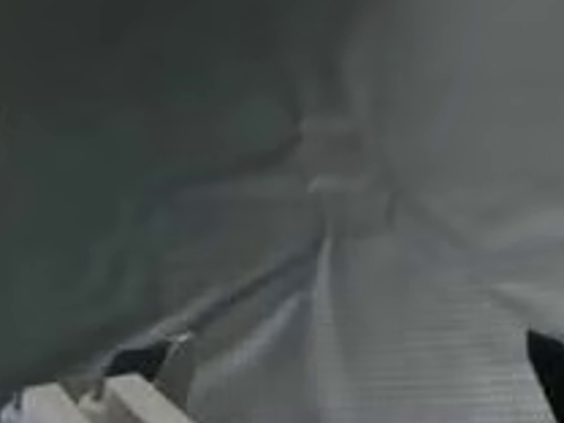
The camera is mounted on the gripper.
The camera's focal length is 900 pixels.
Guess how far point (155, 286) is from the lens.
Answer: ~307 millimeters
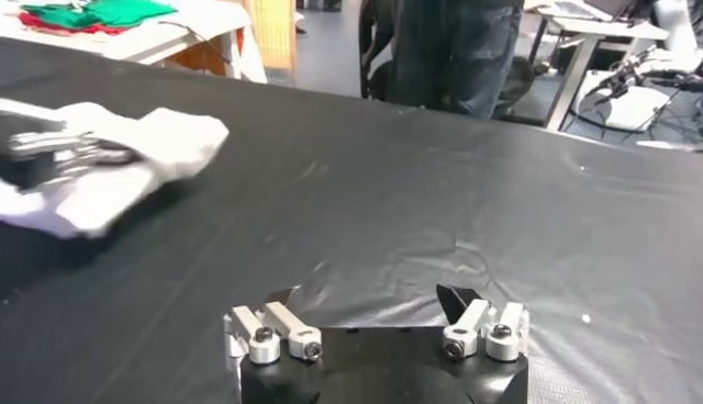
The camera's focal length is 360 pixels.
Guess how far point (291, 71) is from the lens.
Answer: ~2708 millimeters
